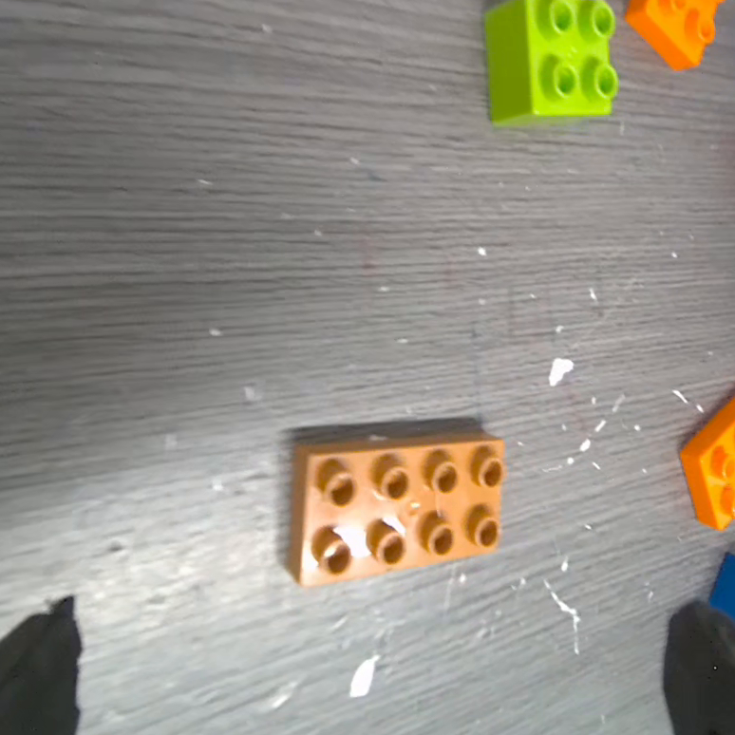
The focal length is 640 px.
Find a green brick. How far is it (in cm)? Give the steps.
Location: (545, 33)
Edges: (487, 60), (608, 52)
Size in pixels = sqrt((608 - 487)**2 + (60 - 52)**2) = 121 px
Physical size ~ 3.6 cm
Depth = focal length * physical size / size in pixels = 640 * 3.6 / 121 = 19.0 cm
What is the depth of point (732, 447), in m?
0.24
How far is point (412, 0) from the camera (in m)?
0.18
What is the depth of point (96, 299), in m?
0.14
